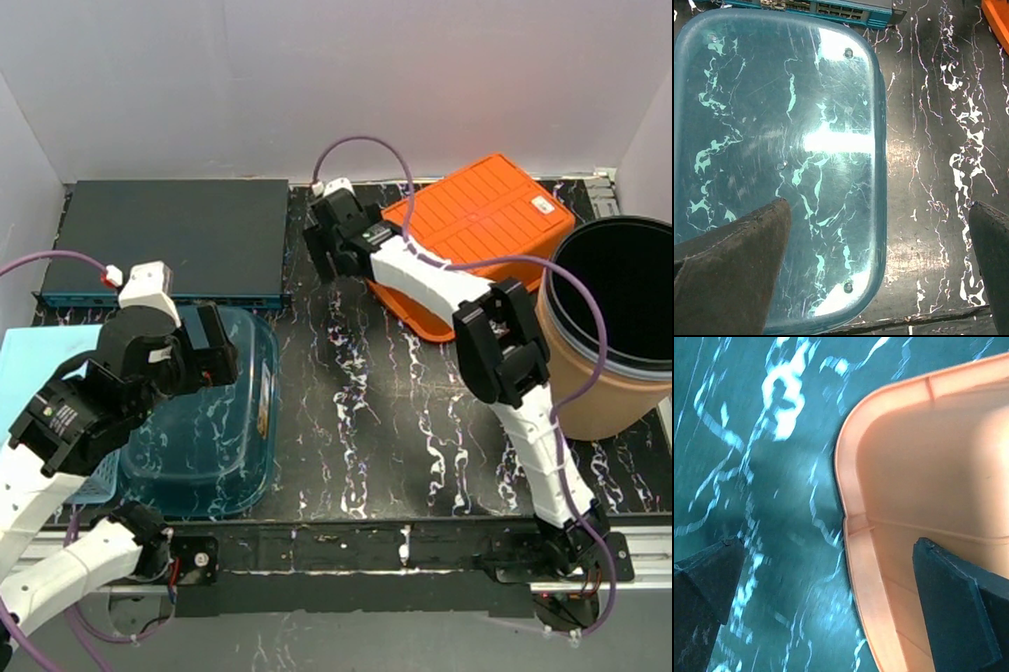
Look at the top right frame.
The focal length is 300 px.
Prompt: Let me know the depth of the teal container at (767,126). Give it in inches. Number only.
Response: 15.0

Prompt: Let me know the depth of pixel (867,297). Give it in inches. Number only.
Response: 11.7

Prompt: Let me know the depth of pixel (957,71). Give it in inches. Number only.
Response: 16.7

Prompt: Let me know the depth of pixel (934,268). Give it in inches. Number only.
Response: 15.5

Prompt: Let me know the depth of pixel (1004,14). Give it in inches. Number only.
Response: 16.0

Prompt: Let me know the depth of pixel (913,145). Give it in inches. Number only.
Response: 15.9

